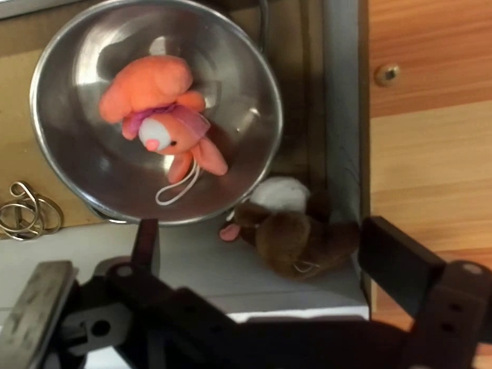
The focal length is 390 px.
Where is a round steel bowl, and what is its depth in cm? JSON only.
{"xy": [72, 153], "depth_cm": 22.0}
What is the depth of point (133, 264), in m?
0.116
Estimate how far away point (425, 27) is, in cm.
12.3
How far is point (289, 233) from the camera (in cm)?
17.3
